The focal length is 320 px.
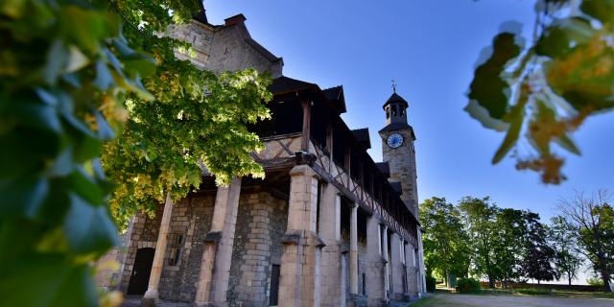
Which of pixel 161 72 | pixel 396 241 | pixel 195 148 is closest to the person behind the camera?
pixel 161 72

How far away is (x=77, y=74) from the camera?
20.8 inches

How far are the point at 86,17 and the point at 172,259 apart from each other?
12800mm

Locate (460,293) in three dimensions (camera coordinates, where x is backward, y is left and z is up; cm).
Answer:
(-3272, -1573, -1435)

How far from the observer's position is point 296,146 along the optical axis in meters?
8.91

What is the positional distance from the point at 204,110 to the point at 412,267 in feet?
73.6

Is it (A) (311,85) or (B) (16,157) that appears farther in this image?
(A) (311,85)

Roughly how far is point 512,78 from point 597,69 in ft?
0.44

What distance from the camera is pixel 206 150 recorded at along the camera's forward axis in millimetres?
5262

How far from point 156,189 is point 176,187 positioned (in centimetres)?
74

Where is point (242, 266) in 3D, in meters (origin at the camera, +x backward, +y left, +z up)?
(-10.47, 2.13, -3.71)

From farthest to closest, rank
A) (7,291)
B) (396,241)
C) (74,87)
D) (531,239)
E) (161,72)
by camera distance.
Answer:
(531,239) → (396,241) → (161,72) → (74,87) → (7,291)

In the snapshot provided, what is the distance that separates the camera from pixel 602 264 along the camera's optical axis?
111 feet

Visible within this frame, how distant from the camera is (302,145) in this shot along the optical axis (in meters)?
8.66

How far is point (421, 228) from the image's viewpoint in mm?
30016

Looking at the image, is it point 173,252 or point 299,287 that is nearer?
point 299,287

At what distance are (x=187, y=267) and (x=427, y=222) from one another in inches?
1421

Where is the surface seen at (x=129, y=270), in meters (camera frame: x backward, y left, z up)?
(-12.28, 6.83, -4.50)

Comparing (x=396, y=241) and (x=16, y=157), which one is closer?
(x=16, y=157)

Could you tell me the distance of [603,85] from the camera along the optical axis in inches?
23.3

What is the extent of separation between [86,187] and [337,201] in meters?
9.59

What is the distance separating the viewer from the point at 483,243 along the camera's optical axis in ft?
136

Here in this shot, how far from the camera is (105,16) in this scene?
0.53 meters
